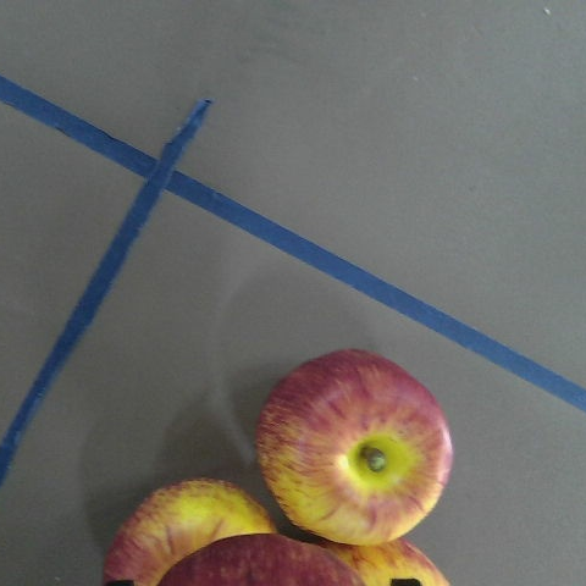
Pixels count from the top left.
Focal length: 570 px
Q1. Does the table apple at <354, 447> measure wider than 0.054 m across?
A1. Yes.

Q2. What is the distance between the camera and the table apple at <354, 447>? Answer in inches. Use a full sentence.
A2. The range from the camera to the table apple at <354, 447> is 7.9 in.

